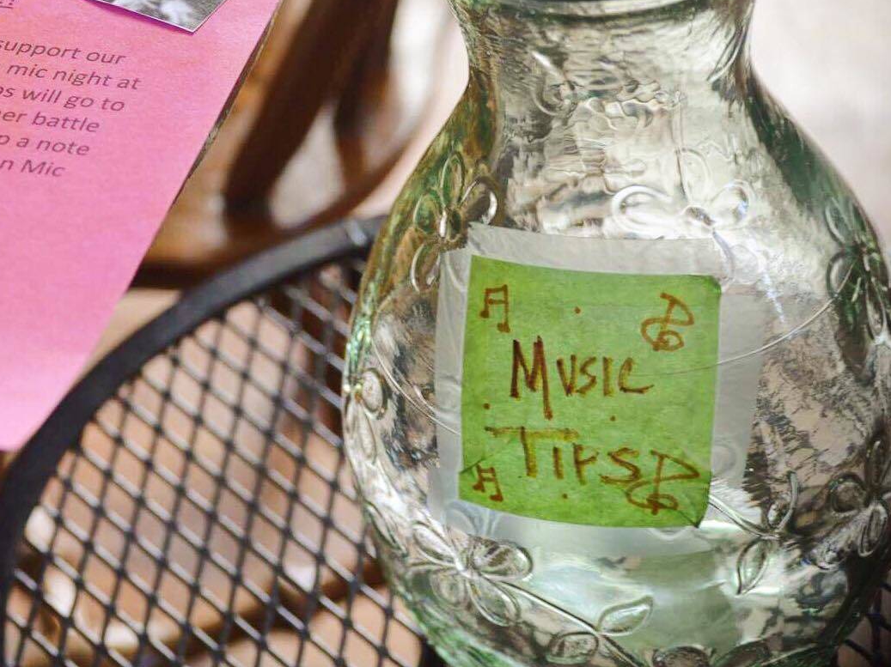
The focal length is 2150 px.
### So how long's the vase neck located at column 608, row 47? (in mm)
Roughly 76 mm.

